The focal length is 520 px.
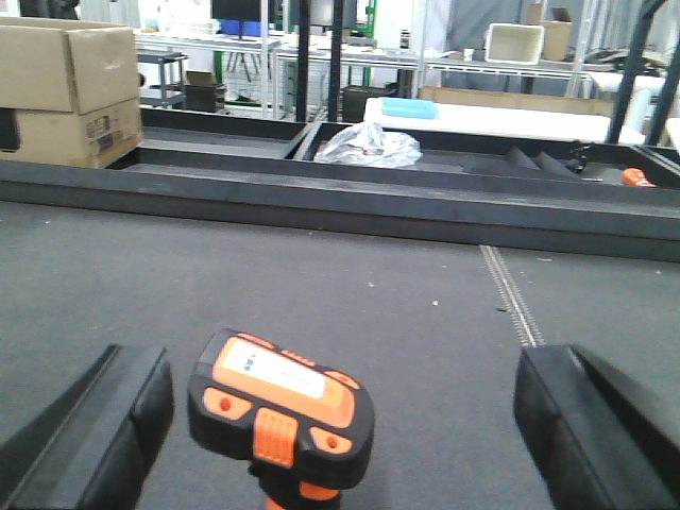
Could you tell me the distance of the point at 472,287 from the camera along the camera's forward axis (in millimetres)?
755

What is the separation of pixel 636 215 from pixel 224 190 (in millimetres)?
669

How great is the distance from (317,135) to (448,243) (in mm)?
920

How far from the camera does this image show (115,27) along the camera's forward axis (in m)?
0.99

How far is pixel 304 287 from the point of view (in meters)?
0.72

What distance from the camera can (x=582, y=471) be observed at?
85mm

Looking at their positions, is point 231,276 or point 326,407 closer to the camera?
point 326,407

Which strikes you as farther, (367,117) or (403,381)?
(367,117)

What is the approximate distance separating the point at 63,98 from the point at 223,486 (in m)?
0.74

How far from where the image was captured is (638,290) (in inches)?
30.41

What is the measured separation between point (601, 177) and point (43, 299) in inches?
61.93

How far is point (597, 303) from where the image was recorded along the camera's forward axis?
735 mm

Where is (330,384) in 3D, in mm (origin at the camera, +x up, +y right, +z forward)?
(-83, -4, 301)

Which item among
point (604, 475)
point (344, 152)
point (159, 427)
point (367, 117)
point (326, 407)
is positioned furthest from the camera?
point (367, 117)

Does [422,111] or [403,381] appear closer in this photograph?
[403,381]

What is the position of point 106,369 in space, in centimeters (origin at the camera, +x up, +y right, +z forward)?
(-2.5, -4.5, 10.4)

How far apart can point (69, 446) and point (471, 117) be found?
222.3cm

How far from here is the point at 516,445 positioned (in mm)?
488

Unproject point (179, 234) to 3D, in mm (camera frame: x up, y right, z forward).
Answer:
(8, -260, 866)

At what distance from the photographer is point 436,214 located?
87.9 cm

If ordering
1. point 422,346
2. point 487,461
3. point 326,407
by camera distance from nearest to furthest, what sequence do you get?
point 326,407 < point 487,461 < point 422,346

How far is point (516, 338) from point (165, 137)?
1386 millimetres

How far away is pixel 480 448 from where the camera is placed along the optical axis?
0.48m
